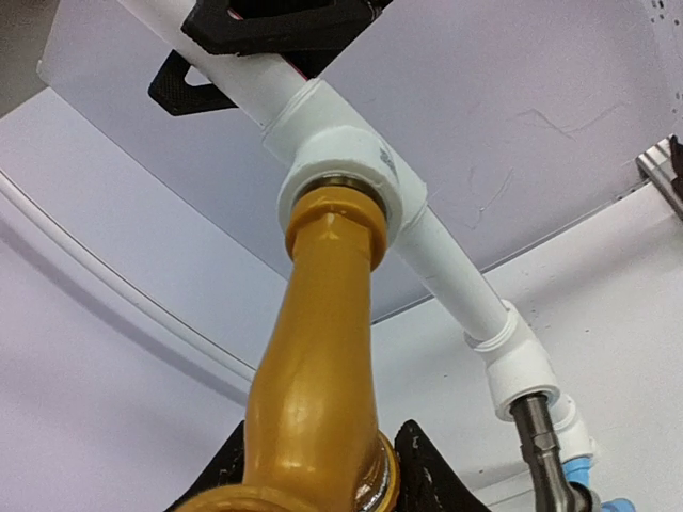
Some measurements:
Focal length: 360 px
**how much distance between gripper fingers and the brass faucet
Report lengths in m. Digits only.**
0.053

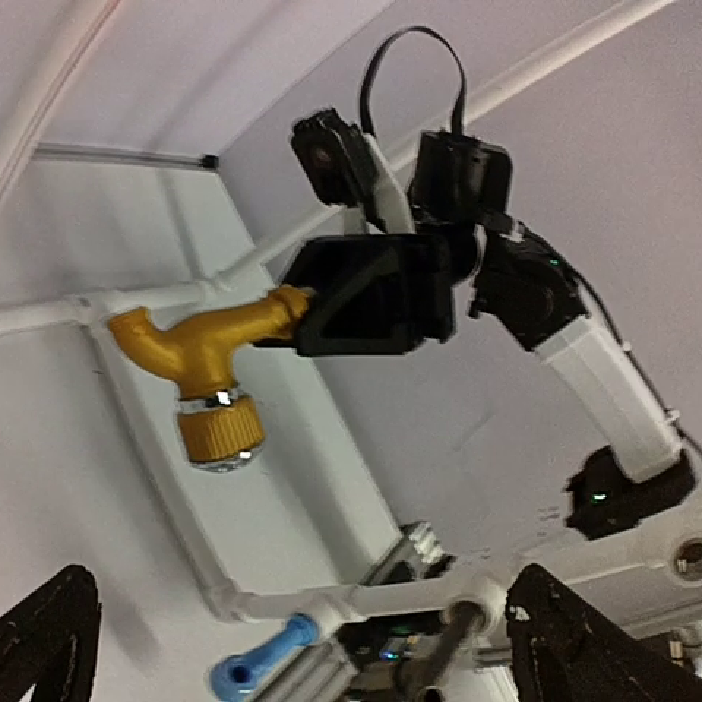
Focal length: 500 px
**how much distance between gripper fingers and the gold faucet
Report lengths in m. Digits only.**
0.138

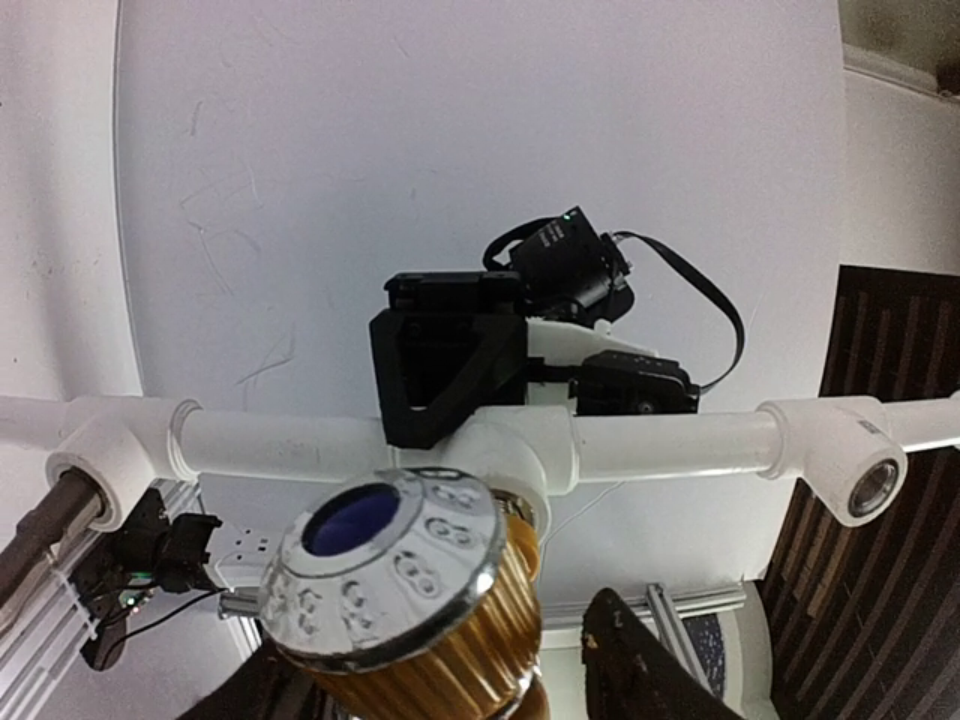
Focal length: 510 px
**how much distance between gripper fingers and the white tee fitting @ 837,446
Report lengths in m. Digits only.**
0.159

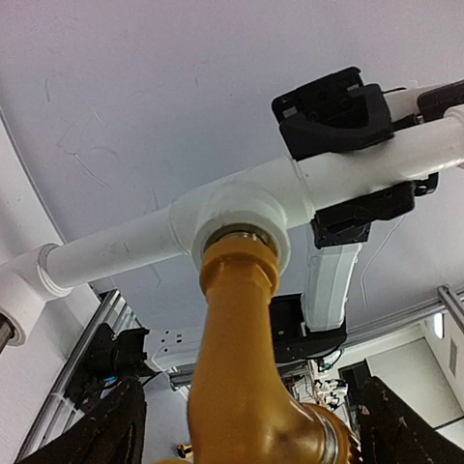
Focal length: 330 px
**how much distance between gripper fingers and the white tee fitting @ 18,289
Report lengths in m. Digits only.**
0.149

